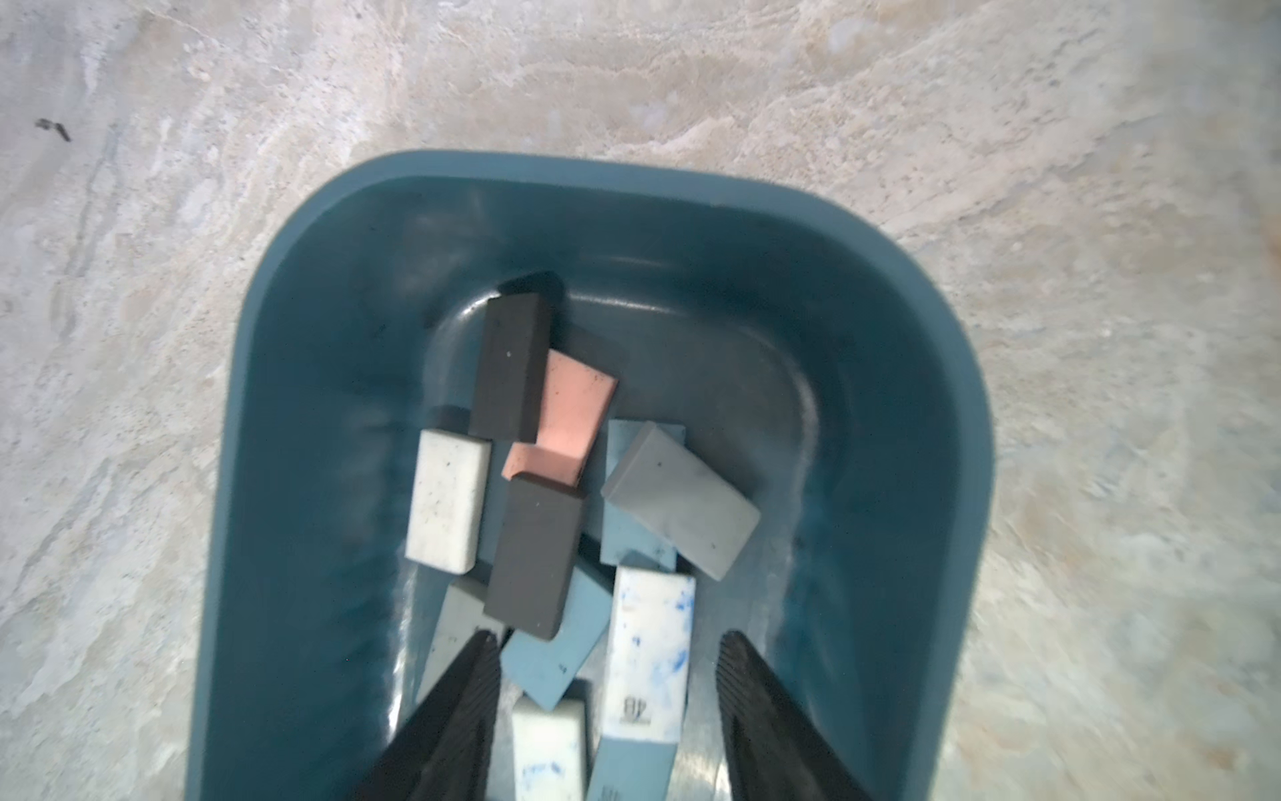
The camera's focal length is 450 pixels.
How wide is the black eraser at (x=516, y=368), so I know how far to open the claw in inches?
=> 1.0 inches or so.
Please report the distance between the lens and the black eraser at (x=516, y=368). (Unit: inches)
=> Roughly 5.7 inches from the viewpoint.
Depth of the pink eraser at (x=576, y=410) from the viewer in inches?
=> Somewhere near 5.8 inches.
